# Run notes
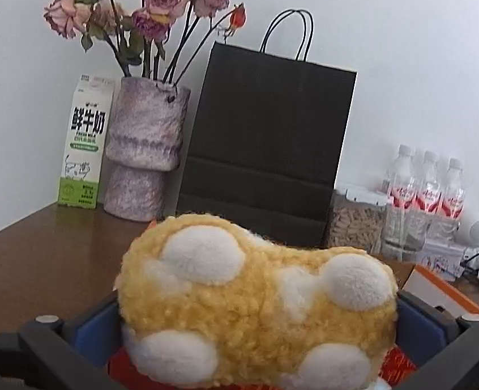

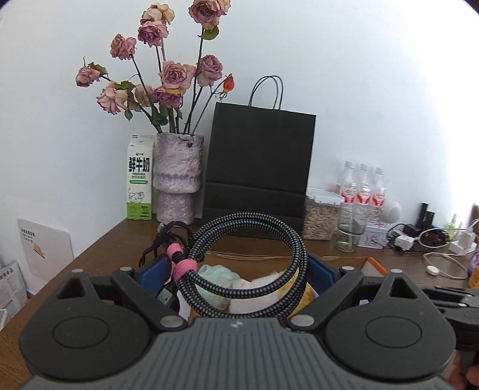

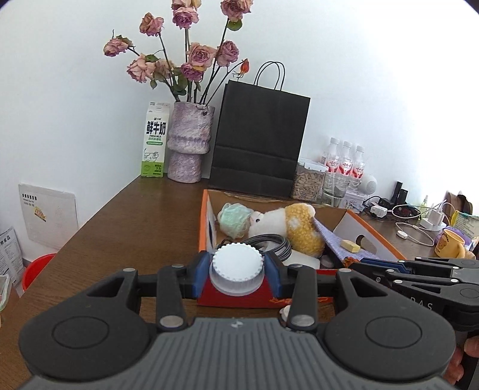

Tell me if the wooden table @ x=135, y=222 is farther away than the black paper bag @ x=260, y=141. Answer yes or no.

no

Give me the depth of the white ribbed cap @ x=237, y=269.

13.8 cm

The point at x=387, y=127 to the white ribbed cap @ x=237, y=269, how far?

93.0 cm

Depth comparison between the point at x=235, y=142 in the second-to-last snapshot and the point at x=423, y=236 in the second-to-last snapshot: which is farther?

the point at x=423, y=236 in the second-to-last snapshot

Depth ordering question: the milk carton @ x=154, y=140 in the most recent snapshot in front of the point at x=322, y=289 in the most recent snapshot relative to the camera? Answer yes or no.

no

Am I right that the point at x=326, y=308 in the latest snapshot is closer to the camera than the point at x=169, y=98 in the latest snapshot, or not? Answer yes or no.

yes

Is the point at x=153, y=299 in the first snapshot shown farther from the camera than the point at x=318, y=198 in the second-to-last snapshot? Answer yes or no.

no

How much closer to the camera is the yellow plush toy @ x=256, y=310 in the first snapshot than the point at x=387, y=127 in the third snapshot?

62.4 cm

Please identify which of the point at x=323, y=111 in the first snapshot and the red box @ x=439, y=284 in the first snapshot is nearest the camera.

the red box @ x=439, y=284 in the first snapshot

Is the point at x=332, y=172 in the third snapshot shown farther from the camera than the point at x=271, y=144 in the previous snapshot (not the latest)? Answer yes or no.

yes

